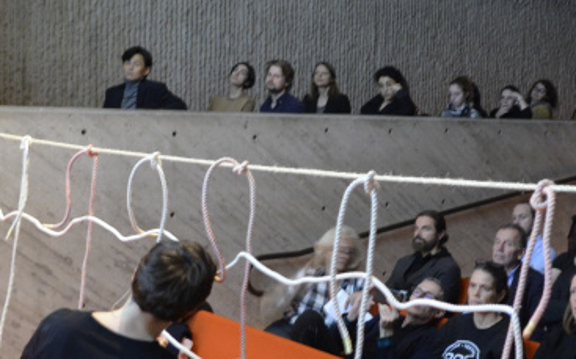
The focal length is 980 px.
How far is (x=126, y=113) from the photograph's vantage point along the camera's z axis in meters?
5.44

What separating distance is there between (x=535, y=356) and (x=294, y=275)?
2.43 metres

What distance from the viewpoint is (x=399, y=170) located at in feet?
22.1

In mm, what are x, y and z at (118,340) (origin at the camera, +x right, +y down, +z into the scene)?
(-368, 352, 2148)

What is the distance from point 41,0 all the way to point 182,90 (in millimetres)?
1309

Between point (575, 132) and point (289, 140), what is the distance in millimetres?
2996

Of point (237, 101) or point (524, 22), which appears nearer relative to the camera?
point (237, 101)

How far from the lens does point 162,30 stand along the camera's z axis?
7.77 meters

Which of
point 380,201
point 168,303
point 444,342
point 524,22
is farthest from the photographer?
point 524,22

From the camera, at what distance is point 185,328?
4.48 m

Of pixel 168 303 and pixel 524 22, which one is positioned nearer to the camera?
pixel 168 303

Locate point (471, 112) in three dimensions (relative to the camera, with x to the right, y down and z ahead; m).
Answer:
(1.41, -0.52, 7.49)

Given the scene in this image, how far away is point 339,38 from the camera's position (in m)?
8.82

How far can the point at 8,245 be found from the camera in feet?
16.8

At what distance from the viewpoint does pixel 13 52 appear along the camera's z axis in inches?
278

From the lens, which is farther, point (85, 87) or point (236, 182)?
point (85, 87)

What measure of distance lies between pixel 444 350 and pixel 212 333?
112 cm

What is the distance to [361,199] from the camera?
6.62 m

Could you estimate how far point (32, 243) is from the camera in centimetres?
519

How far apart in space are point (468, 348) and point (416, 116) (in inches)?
135

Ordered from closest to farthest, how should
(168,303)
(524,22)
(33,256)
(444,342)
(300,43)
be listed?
(168,303), (444,342), (33,256), (300,43), (524,22)

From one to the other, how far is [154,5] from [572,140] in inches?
139

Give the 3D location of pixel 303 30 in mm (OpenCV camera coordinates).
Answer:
(140, -1294, 8592)
